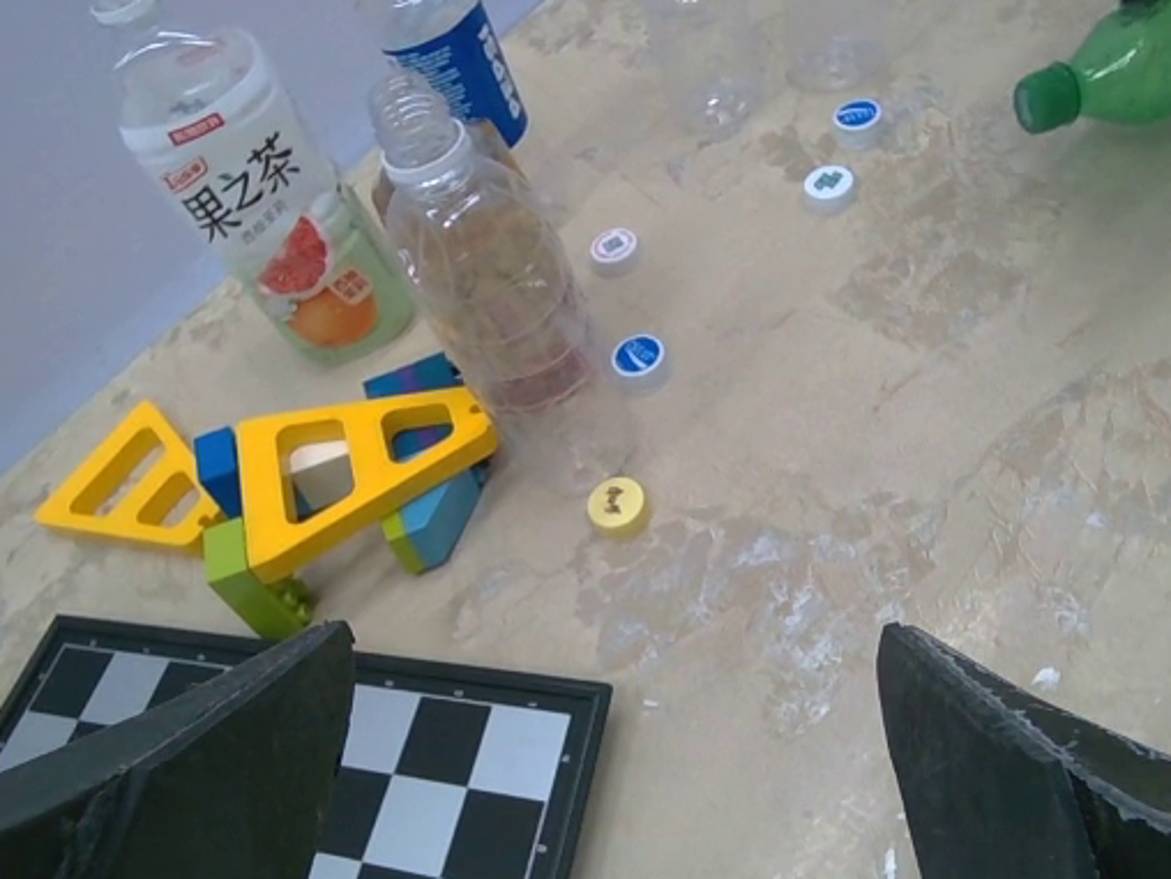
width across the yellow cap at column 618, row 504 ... 3.0 centimetres
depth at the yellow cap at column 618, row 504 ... 43.6 centimetres
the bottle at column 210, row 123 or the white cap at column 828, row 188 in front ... the bottle
